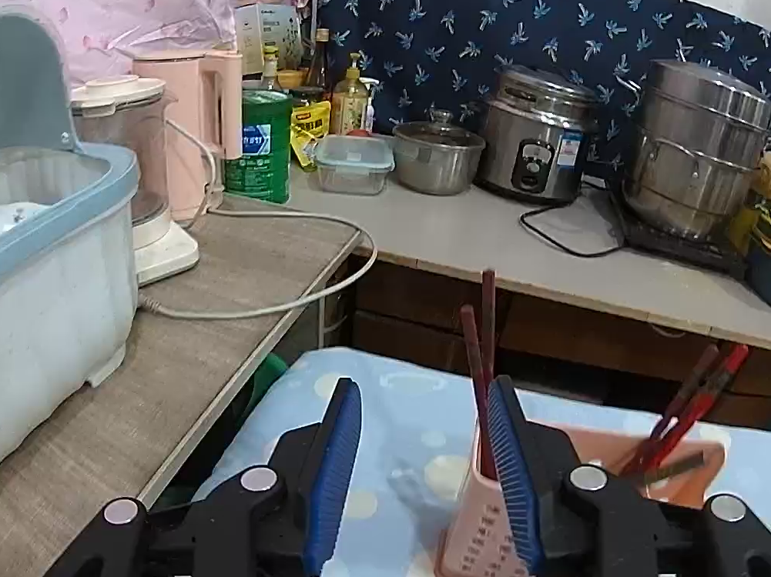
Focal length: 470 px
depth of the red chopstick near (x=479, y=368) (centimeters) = 27.7
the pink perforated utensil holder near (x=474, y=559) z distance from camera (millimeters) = 285
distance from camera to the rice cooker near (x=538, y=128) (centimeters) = 87.1
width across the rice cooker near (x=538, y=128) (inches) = 8.6
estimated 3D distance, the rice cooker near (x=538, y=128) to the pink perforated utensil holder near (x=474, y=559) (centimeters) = 77.4
